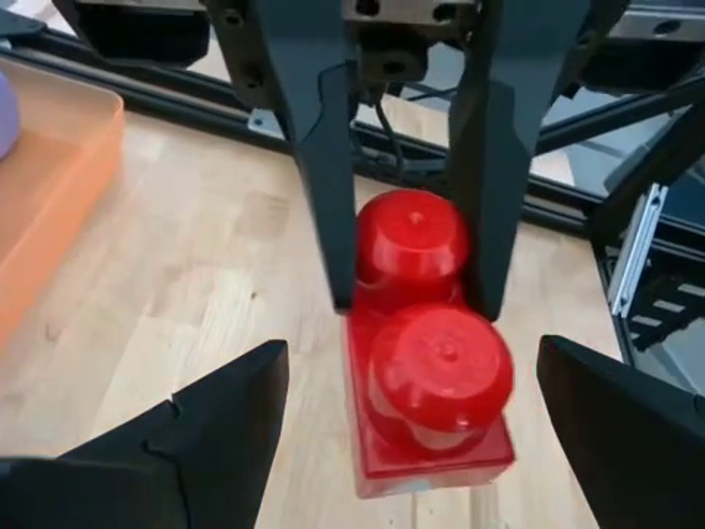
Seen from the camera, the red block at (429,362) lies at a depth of 86 mm.
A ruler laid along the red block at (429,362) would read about 64 mm.
